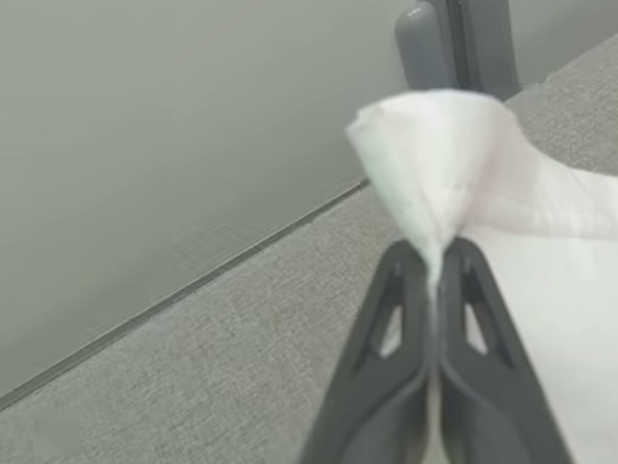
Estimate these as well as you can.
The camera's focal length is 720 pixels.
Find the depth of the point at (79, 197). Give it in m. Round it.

0.51 m.

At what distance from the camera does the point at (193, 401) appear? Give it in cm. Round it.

28 cm.

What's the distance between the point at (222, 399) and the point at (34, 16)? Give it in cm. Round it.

27 cm.

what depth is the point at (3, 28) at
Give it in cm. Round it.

43 cm.

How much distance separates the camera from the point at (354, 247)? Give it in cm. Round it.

30 cm.

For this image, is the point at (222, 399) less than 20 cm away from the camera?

No.

